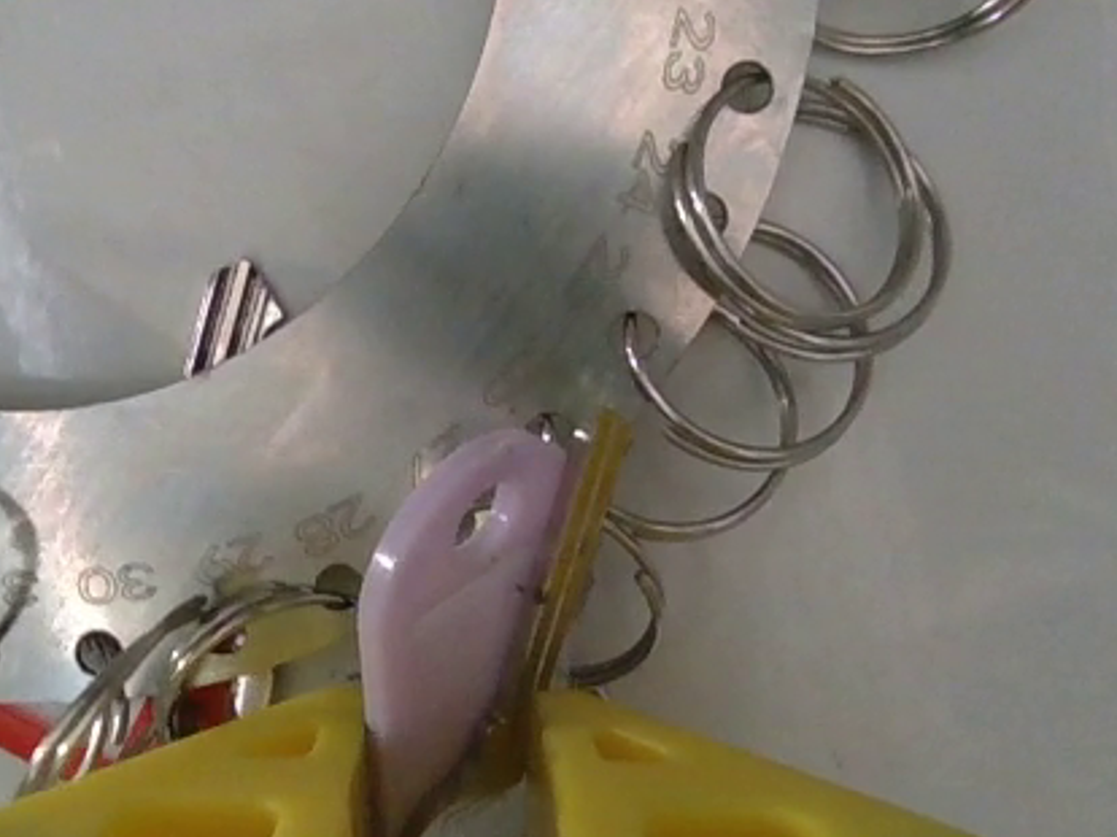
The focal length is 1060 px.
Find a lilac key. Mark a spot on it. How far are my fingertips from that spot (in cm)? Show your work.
Where the fingertips would meet: pixel (458, 738), depth ≈ 9.4 cm
Lilac key: pixel (443, 603), depth ≈ 8.3 cm
Forward = object depth − fingertip depth = 8.3 − 9.4 = -1.1 cm
Right of the fingertips ≈ -0.1 cm
Down from the fingertips ≈ -1.5 cm
Distance = √(forward² + right² + down²) = √((-1.1)² + (-0.1)² + (-1.5)²) = 1.9 cm
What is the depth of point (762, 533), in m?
0.101
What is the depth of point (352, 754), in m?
0.077
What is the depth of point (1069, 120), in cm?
9.5
